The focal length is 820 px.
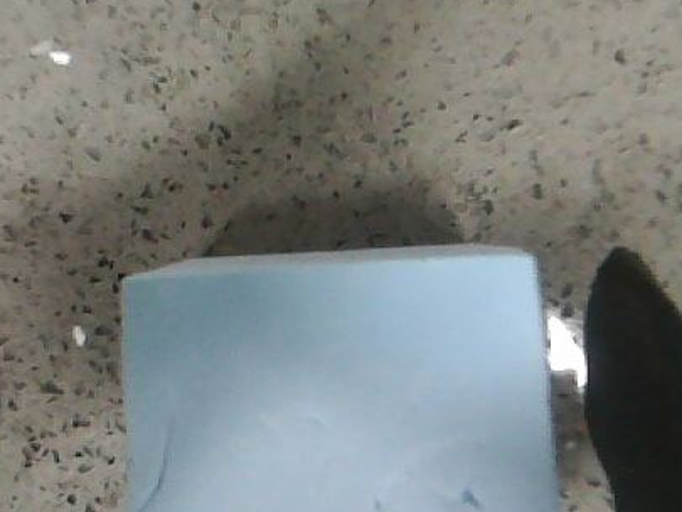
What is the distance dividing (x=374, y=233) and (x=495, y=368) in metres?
0.063

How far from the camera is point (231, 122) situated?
0.571 ft

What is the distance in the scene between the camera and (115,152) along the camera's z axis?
0.572ft

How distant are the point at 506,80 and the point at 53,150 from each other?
9.8cm

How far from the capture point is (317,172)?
174 millimetres

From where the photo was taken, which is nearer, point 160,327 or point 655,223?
point 160,327

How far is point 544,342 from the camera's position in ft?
0.381

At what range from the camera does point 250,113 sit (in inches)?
6.85

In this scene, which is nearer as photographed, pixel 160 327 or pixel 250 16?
pixel 160 327

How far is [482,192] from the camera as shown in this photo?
0.570 ft

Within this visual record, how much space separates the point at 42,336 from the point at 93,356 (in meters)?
0.012

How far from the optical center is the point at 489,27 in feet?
0.569

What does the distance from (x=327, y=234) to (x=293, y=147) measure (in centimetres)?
2.0

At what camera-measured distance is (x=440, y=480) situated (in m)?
0.115

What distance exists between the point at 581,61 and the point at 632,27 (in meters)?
0.013

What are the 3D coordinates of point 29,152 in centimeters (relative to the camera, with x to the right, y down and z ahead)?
(-6.7, -2.2, 17.5)

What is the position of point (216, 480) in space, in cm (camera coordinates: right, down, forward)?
(-1.7, 3.0, 11.6)

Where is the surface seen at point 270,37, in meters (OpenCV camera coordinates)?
(-0.015, -0.047, 0.174)

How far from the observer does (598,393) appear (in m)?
0.106

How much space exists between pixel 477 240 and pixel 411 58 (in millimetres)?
41

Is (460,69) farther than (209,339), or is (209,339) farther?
(460,69)
